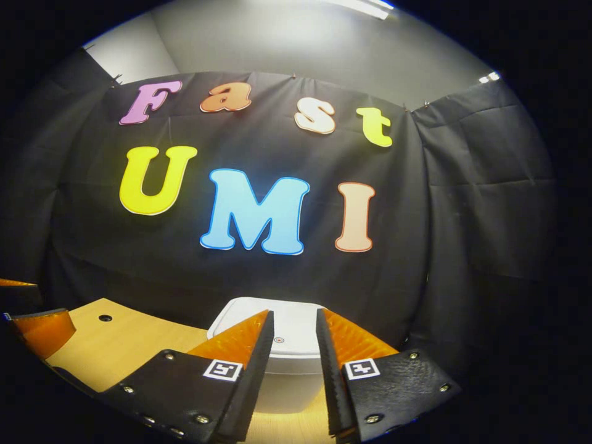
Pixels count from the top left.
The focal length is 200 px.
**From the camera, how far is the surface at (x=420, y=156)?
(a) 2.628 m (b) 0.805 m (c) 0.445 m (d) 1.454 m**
(b)

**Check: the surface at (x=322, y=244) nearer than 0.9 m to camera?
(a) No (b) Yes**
(b)

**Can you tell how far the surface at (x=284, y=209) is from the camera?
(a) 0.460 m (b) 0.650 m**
(b)

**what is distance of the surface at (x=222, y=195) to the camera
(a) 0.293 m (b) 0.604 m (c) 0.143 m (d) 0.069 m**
(b)

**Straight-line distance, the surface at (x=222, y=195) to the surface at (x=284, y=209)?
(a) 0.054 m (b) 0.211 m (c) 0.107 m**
(b)

